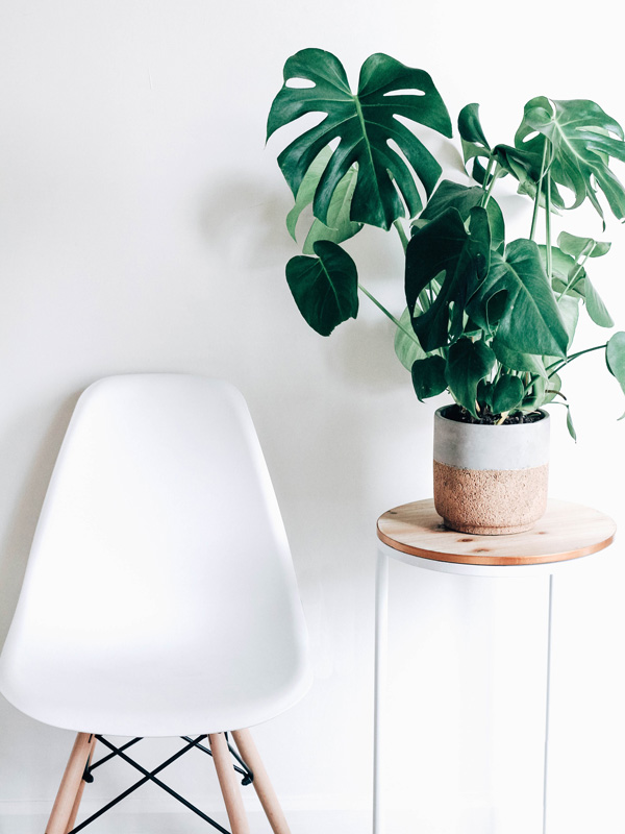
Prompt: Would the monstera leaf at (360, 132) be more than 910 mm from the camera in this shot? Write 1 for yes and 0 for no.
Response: 1

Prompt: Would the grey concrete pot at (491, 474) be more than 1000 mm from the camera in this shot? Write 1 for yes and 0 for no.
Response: 1

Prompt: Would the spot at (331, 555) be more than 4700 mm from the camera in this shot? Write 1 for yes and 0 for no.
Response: 0

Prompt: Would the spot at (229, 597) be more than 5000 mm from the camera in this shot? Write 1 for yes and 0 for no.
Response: 0

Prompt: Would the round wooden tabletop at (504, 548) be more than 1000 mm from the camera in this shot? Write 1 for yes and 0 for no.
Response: 1

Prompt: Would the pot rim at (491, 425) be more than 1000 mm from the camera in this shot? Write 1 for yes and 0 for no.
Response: 1

